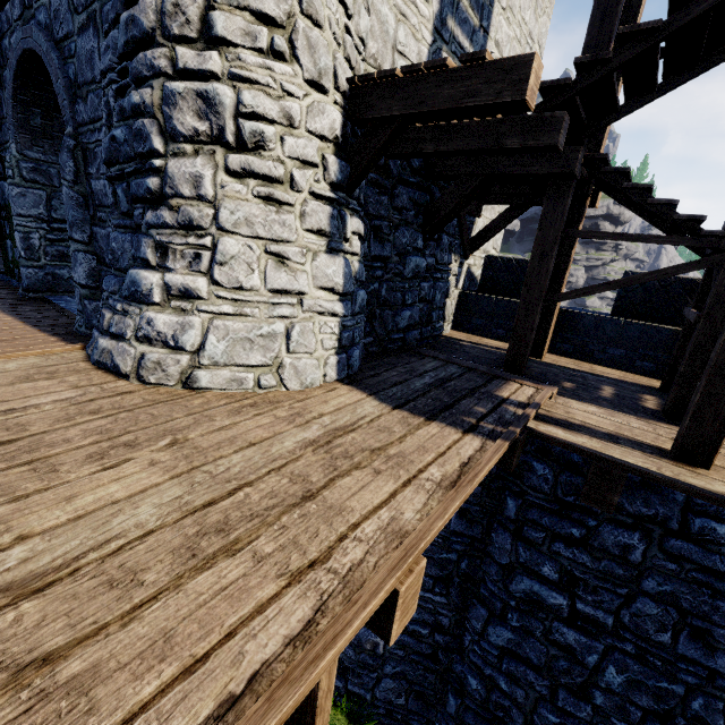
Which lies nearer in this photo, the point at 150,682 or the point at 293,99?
the point at 150,682

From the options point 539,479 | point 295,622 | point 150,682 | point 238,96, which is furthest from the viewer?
point 539,479

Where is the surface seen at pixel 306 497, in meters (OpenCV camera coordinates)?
(-0.40, 0.97, 2.60)

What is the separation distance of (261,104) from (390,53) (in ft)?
9.62

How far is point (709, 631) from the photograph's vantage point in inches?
149

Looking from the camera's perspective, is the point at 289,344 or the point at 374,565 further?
the point at 289,344

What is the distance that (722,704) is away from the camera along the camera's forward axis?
379 centimetres

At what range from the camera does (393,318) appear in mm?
6488

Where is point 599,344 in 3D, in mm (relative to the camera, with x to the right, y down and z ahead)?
(5125, -379, 7828)

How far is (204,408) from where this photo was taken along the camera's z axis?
3.68 metres

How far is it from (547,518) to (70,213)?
7835 mm

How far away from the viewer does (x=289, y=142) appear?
365 centimetres

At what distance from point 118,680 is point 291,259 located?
3.55 m

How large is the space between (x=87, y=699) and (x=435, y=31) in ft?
27.1

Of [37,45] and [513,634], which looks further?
[37,45]

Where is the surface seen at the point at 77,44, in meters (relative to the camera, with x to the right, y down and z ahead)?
(-3.75, -4.18, 4.77)

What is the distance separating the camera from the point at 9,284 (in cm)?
877

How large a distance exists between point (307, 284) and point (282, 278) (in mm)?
304

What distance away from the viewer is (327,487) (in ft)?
8.86

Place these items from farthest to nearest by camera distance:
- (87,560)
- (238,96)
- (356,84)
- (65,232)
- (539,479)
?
(65,232) > (539,479) > (356,84) > (238,96) > (87,560)

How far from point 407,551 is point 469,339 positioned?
720 centimetres

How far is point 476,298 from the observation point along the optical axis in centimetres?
925

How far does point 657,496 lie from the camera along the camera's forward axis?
13.0 ft
